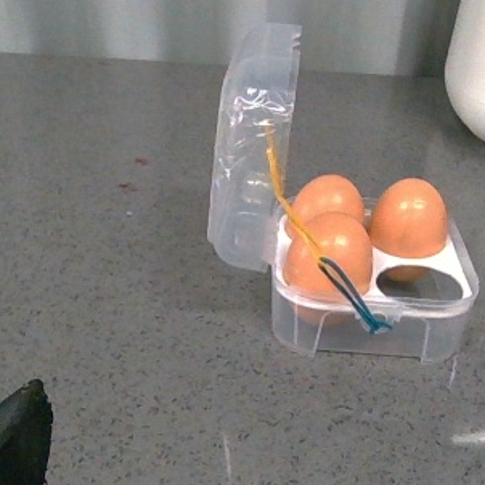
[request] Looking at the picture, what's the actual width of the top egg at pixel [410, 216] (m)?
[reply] Around 0.039m
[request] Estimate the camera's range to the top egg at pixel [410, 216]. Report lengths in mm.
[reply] Around 332mm
